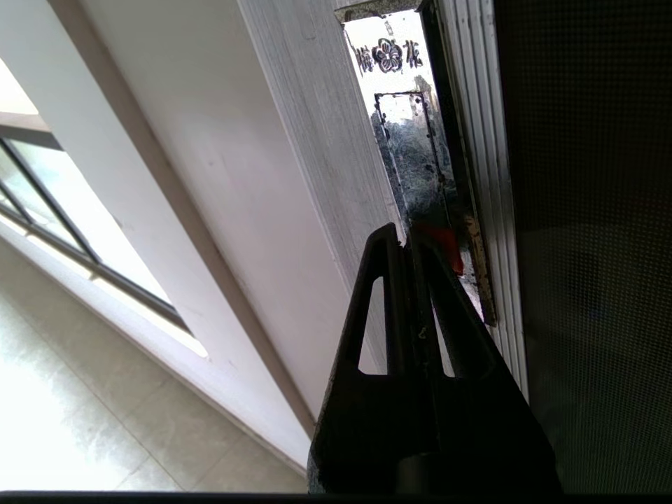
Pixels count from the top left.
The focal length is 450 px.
the spot at (x=181, y=297) depth estimate	1139 mm
the spot at (x=134, y=134) z-depth	767 mm
the spot at (x=269, y=391) camera depth	1145 mm
